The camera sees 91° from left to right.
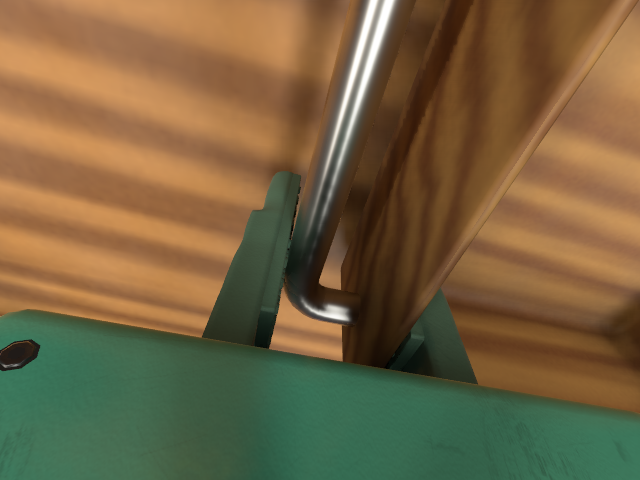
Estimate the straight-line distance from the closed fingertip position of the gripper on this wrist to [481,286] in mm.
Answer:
91

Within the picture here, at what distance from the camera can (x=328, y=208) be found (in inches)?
3.16

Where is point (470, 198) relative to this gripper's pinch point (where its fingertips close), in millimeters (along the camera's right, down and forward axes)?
(20, 15, -89)

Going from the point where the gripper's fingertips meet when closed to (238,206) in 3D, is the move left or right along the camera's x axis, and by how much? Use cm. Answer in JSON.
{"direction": "left", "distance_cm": 4.5}

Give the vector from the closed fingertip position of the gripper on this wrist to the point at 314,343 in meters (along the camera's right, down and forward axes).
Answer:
(-0.010, 0.093, 0.070)

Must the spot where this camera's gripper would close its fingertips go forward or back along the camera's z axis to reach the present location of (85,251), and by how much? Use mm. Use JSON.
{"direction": "forward", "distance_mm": 27}

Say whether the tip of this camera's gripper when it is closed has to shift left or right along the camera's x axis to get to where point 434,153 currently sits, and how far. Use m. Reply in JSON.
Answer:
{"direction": "right", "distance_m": 0.021}

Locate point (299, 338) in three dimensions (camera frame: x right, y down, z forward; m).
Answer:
(-0.014, 0.066, 0.212)

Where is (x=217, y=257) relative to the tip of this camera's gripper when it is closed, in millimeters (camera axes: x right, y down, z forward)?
(-62, 32, 26)

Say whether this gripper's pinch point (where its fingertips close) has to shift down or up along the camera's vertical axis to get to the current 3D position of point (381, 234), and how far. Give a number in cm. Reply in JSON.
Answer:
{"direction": "down", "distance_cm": 2.0}

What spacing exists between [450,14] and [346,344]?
0.346 ft

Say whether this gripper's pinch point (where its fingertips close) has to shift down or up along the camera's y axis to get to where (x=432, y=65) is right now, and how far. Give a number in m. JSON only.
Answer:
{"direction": "up", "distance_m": 0.027}

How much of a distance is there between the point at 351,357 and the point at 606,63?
0.125 meters

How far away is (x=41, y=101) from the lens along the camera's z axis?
12.4 cm

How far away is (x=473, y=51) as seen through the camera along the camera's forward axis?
67 millimetres

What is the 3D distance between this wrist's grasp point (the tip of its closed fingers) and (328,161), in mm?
72

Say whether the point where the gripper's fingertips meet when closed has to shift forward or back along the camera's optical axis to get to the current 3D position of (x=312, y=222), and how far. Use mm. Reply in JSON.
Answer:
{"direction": "back", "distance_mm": 61}

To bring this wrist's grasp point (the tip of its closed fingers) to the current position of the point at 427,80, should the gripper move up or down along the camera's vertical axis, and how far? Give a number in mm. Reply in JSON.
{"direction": "up", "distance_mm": 24}

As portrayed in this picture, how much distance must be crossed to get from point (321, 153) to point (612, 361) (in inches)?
7.38

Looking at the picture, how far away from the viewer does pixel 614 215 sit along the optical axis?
0.133 meters
